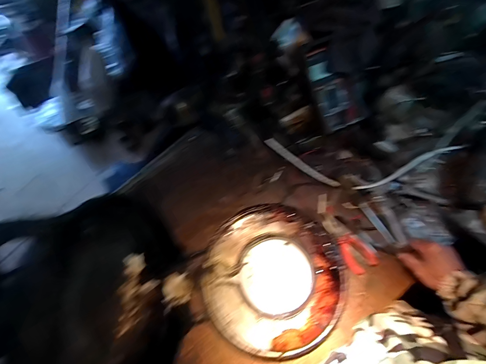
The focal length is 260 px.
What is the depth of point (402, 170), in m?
0.605
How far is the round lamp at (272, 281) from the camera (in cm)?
56.4
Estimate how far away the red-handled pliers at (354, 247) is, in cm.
59.6
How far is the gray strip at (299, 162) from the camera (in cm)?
63.9
